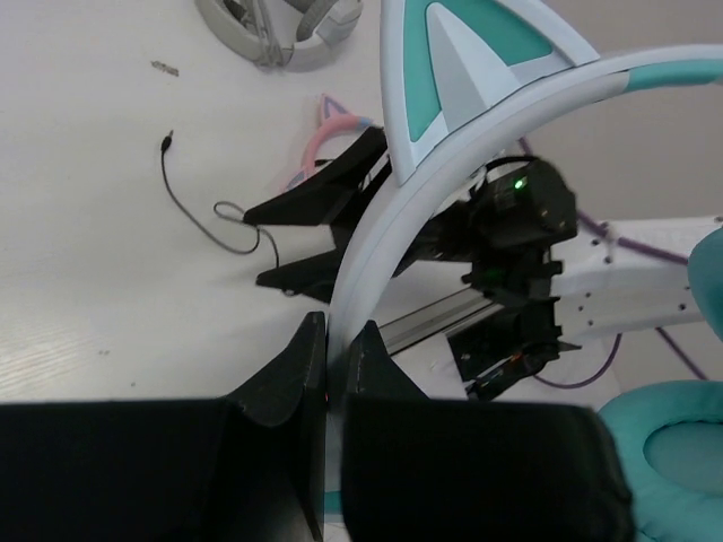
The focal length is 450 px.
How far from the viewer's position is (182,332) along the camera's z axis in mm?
460

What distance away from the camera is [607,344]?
90.2 cm

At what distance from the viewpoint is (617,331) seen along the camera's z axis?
1.686 ft

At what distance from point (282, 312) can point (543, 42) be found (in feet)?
1.504

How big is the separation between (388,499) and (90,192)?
506mm

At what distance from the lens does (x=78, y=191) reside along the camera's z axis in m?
0.437

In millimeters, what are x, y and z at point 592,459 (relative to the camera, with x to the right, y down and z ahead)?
(17, 14, 32)

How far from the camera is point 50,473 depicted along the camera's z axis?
0.032 metres

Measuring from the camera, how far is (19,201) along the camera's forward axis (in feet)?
1.340

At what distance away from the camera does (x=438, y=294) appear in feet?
2.224

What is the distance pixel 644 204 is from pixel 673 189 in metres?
0.051

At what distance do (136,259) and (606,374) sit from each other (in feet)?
2.851

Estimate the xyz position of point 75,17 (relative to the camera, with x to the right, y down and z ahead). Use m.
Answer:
(-0.311, -0.280, 0.477)

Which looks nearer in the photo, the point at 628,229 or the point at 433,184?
the point at 433,184

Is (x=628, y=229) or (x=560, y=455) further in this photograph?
(x=628, y=229)

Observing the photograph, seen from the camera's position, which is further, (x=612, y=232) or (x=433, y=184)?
(x=612, y=232)

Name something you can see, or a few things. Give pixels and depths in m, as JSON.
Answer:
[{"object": "cat ear", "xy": [475, 46], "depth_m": 0.099}, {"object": "headband", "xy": [452, 158], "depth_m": 0.104}]

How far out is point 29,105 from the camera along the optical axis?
0.432 metres
